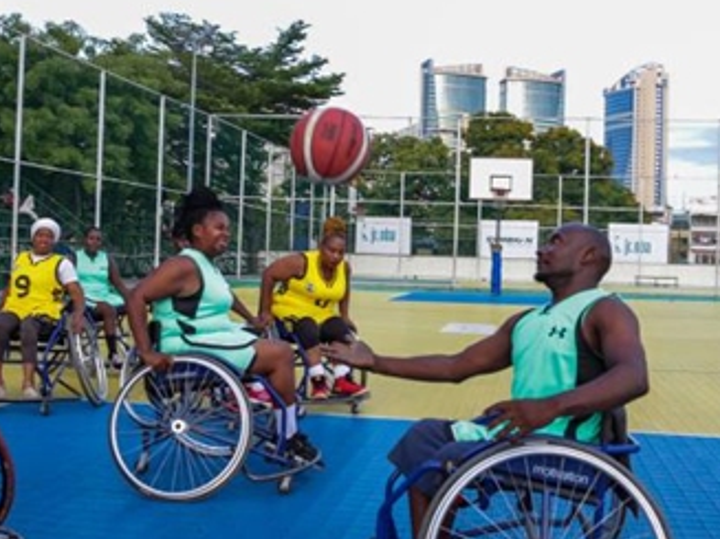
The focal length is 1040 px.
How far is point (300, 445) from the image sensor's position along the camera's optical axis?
15.3ft

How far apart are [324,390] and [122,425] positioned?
74.0 inches

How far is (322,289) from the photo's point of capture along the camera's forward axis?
639 cm

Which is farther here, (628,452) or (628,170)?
(628,170)

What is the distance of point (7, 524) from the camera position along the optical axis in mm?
3793

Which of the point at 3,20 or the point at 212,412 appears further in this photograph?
the point at 3,20

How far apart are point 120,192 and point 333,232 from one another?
10.9 meters

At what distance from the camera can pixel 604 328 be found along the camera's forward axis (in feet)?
8.46

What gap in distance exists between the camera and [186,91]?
1340 inches

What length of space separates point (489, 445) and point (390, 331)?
10.1 m

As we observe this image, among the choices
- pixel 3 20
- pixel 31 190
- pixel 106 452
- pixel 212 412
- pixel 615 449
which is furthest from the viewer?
pixel 3 20

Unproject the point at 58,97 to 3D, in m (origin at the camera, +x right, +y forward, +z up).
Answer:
(-5.97, 20.70, 3.40)

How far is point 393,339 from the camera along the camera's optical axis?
11341 mm

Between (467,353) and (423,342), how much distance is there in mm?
8194

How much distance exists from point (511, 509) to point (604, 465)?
0.37 m

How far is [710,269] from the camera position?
88.7 ft

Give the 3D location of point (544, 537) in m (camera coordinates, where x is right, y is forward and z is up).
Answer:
(0.44, 2.45, -0.64)

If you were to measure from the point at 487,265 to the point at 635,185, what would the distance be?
4.30 meters

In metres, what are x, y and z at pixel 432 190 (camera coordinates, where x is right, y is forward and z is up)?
(2.12, 30.08, 2.29)

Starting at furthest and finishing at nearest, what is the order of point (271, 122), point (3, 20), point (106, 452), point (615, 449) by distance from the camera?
point (271, 122) > point (3, 20) > point (106, 452) > point (615, 449)

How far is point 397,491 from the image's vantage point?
2577 millimetres

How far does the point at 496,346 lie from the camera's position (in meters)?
2.84

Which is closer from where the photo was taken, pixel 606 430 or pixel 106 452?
pixel 606 430
